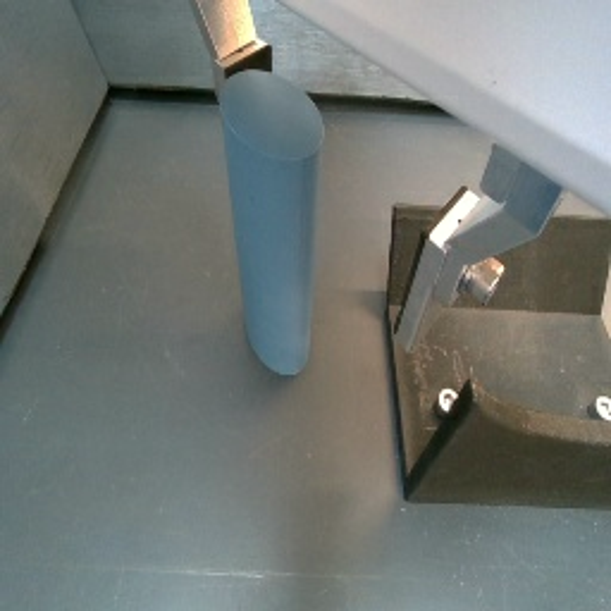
distance camera to point (187,500): 16.4cm
point (301,378) vs point (56,65) farther: point (56,65)
closer: point (110,457) or point (402,244): point (110,457)
